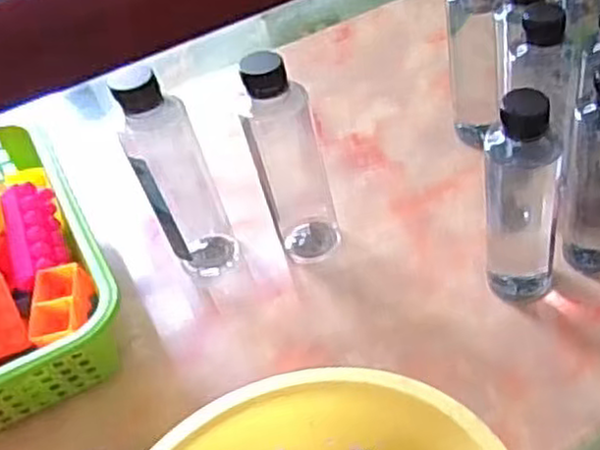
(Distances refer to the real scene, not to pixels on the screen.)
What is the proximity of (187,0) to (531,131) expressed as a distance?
0.988 m

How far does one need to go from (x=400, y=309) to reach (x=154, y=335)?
8.17 inches

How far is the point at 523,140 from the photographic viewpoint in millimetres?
456

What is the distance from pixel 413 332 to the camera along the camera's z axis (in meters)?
0.550

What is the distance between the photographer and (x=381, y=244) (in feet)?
2.062

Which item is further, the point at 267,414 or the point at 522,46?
the point at 522,46

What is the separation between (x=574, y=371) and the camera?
19.32 inches

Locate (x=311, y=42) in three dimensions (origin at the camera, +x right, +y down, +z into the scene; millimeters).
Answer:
(22, -211, 887)

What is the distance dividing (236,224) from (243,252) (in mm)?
37

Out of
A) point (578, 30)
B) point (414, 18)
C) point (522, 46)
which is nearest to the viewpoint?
point (522, 46)

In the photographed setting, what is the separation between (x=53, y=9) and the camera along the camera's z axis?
1327 mm

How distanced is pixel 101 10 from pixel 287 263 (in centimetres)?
84.7

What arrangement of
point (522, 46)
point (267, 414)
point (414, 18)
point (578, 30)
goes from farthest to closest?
point (414, 18)
point (578, 30)
point (522, 46)
point (267, 414)

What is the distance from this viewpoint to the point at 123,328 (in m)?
0.644

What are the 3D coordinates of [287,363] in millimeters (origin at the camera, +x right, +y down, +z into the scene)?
(-7, 108, 558)

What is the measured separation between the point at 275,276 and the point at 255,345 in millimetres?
71

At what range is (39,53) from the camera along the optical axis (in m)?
1.347

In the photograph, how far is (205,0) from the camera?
4.368 ft

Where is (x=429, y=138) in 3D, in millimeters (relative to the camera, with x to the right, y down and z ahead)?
(133, -87, 717)

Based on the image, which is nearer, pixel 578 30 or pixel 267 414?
pixel 267 414

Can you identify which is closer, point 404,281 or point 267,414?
point 267,414

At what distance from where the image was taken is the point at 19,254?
23.39 inches

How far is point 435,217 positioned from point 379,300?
4.09 inches
